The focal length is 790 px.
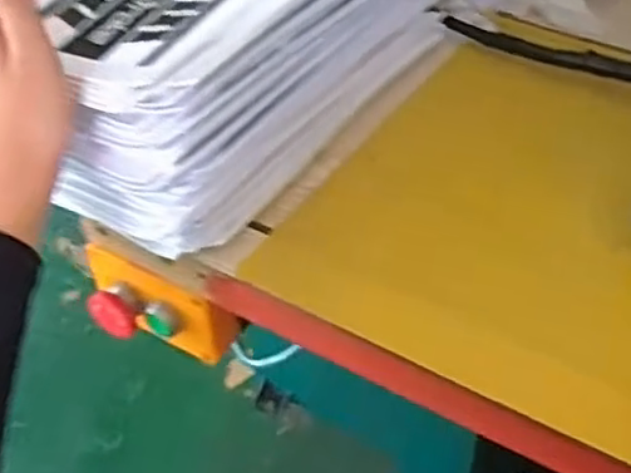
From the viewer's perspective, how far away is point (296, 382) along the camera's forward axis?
1.26 meters

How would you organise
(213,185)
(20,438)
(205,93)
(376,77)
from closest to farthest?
(205,93), (213,185), (376,77), (20,438)

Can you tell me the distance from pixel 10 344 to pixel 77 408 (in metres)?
1.02

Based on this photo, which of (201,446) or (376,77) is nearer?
(376,77)

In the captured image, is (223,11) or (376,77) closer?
(223,11)

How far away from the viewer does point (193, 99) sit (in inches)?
17.08

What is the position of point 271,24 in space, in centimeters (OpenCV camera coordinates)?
(-2.6, -12.6, 46.7)

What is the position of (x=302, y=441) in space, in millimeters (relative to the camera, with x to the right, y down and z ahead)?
(-17, 330, 1338)

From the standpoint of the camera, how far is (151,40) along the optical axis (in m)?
0.47

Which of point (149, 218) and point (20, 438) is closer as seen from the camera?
point (149, 218)

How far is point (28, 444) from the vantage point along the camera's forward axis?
1336mm

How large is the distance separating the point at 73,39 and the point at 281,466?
0.98 meters

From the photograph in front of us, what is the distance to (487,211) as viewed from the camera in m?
0.60

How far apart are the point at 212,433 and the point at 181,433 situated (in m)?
0.05

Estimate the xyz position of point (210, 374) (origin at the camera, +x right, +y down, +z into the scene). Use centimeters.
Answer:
(-17.8, 23.5, 142.8)

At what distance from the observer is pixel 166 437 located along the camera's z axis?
4.521 feet

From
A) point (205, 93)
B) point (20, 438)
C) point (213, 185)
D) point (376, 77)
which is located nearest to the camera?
point (205, 93)

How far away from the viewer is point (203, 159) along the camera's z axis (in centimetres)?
46.1

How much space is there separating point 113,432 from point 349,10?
1037 millimetres

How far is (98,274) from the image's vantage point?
62.0 cm

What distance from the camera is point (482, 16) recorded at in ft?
2.35

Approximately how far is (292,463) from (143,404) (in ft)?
0.92

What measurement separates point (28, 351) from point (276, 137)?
942mm
